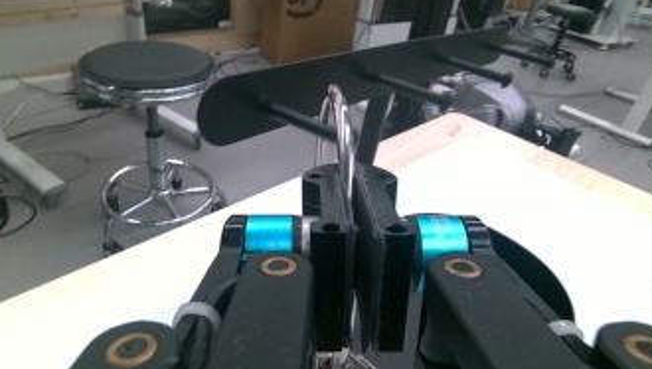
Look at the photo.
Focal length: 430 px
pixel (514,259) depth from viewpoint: 14.3 inches
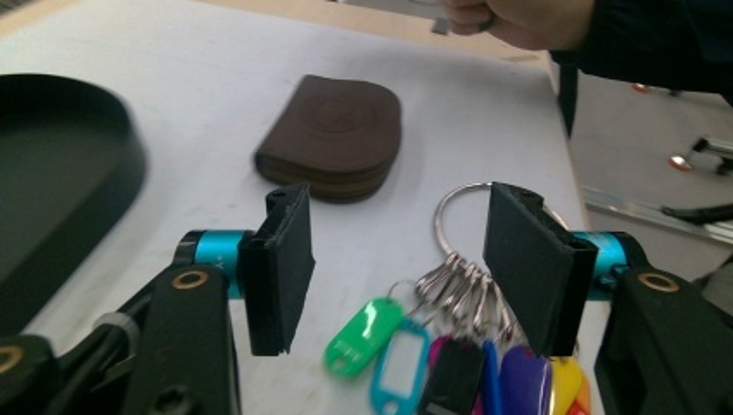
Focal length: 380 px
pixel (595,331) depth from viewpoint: 7.9 inches
